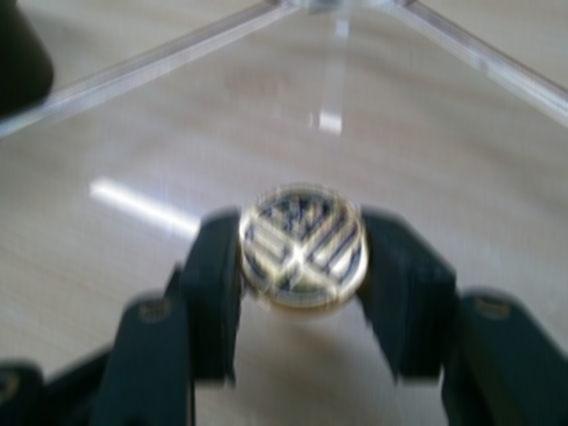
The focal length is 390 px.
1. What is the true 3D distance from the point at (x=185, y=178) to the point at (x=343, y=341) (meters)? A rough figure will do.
0.09 meters
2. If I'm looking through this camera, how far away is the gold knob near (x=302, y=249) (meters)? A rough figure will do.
0.09 meters
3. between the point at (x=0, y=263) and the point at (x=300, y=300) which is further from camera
The point at (x=0, y=263)
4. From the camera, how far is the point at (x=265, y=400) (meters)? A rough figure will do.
0.12 meters
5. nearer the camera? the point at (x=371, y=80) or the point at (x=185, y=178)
The point at (x=185, y=178)
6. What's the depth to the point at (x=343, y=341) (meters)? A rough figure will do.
0.13 meters
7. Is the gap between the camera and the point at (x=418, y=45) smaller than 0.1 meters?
Nope
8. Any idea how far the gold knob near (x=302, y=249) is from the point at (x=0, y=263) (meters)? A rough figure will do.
0.13 meters
